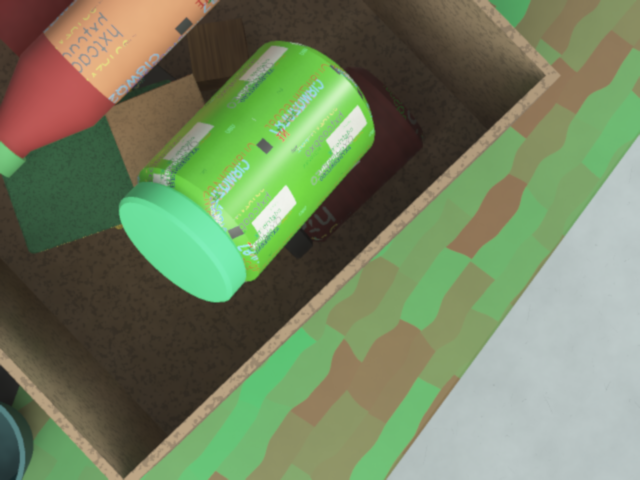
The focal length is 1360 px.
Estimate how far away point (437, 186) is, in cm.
67.4
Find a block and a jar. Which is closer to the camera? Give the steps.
Block: pixel (217, 52), depth ≈ 86.0 cm
Jar: pixel (248, 170), depth ≈ 66.0 cm
Depths: 66.0 < 86.0
Answer: jar
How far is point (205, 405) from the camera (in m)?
0.667
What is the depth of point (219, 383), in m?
0.884
